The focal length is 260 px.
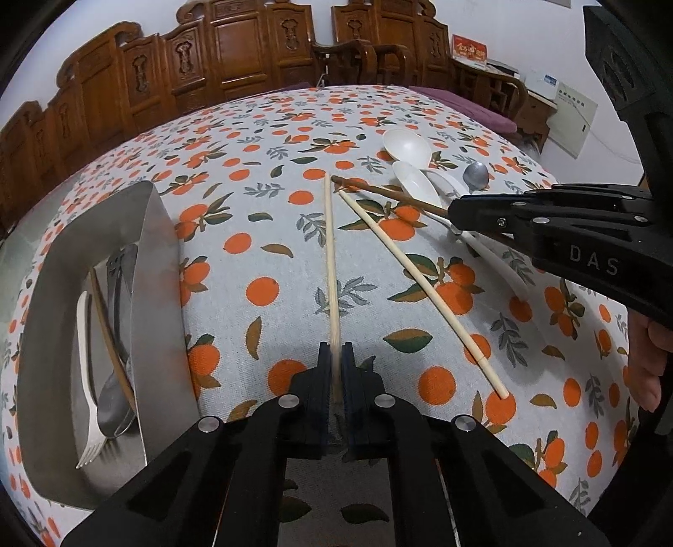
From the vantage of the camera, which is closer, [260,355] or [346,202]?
[260,355]

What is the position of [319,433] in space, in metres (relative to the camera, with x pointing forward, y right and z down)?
(0.066, -0.005, 0.042)

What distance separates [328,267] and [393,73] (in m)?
0.85

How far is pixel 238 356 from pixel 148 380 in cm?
5.8

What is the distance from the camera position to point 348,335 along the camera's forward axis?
5.43 inches

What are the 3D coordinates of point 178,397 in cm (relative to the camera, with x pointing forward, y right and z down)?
(9.4, -7.2, 5.1)

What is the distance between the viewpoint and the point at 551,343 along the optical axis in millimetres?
130

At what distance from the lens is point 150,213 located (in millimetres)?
125

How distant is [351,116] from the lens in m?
0.34

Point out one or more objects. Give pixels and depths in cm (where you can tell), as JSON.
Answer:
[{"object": "worktop", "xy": [261, 202], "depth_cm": 20.5}, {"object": "pale chopstick", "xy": [331, 253], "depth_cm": 17.1}, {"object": "metal tray", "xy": [156, 269], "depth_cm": 12.0}, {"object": "white fork", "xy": [86, 379]}, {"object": "grey metal spoon", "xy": [112, 400]}]

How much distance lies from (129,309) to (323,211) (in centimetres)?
16.5

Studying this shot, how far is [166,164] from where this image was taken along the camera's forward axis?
0.27 meters

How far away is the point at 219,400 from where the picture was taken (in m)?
0.12

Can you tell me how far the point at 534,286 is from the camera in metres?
0.16

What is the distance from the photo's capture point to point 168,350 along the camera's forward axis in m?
0.10

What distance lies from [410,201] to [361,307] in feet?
0.32

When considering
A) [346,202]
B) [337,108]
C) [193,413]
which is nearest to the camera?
[193,413]

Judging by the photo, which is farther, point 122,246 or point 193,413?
point 122,246
